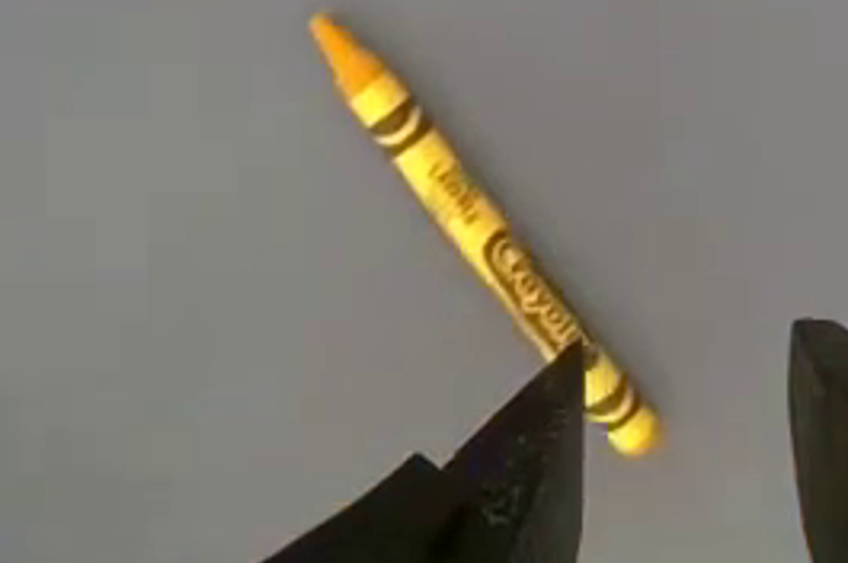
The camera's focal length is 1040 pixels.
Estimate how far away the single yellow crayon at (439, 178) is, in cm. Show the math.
Real size: about 9.8 cm
Edge pixels: (316, 16), (648, 451)
Size in the image = sqrt((648 - 316)^2 + (451 - 16)^2) = 547 px
Distance from the camera = focal length * real size / size in the image = 1040 * 9.8 / 547 = 18.6 cm
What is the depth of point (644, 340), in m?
0.19
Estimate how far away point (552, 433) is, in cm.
7.7
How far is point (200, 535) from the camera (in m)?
0.20
